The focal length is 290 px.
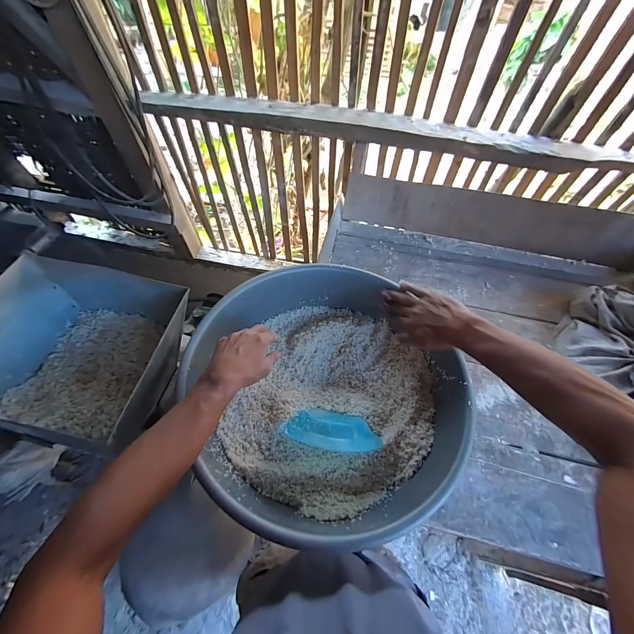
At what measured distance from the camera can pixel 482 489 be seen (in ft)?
1.726

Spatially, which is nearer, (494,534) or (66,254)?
(494,534)

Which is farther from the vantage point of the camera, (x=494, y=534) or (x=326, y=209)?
(x=326, y=209)

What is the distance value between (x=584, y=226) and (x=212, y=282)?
4.322ft

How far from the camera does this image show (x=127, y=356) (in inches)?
18.29

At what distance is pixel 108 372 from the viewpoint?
0.452 m

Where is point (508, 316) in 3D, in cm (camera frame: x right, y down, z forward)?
(49.5, -0.1, 75.9)

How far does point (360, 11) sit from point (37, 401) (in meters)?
0.962

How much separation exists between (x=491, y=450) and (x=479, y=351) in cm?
29.2

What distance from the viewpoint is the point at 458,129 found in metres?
0.747

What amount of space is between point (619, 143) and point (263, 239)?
1.124 metres

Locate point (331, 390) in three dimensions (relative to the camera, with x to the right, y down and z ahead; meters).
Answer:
(0.027, 0.142, 0.566)

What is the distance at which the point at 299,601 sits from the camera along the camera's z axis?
0.960 ft

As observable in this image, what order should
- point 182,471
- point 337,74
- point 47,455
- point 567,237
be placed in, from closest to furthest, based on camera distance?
point 182,471 < point 337,74 < point 567,237 < point 47,455

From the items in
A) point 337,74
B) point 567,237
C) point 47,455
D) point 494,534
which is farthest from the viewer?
point 47,455

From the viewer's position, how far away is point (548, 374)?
0.317 m

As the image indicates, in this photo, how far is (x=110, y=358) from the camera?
46.5 cm

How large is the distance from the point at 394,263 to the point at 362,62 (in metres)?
0.499

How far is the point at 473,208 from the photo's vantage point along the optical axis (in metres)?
0.858

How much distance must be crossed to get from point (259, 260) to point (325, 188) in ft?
1.532

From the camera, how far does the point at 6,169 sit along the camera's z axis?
112.9 centimetres

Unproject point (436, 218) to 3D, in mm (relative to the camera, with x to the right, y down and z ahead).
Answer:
(361, -297, 884)

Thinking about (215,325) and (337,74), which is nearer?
(215,325)
